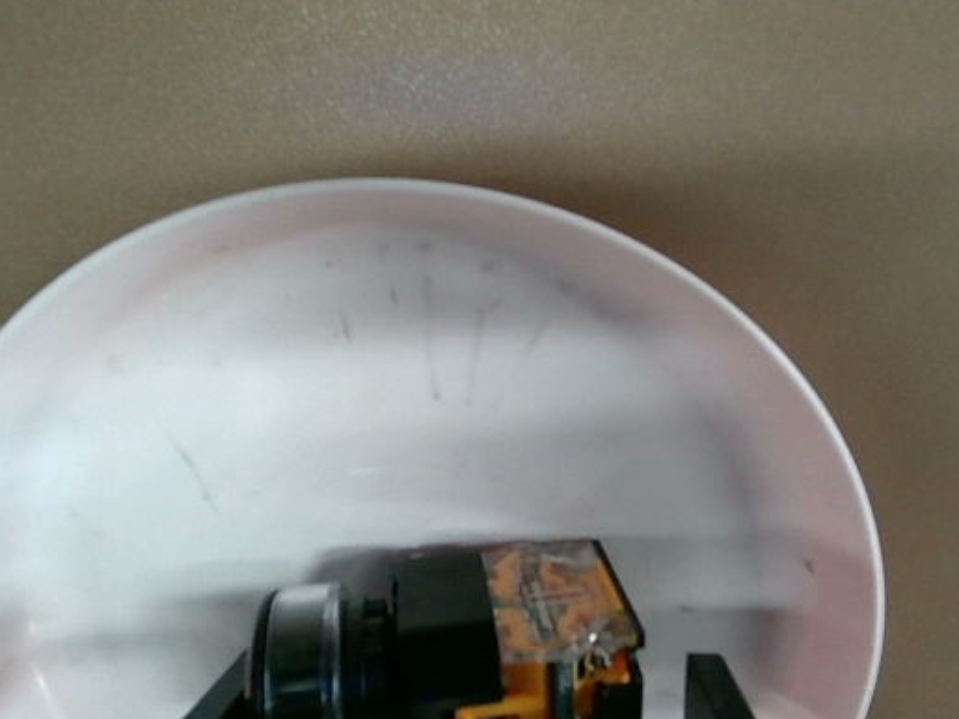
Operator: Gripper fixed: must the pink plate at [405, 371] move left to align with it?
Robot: No.
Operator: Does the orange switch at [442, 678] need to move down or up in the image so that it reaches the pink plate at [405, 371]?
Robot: Up.
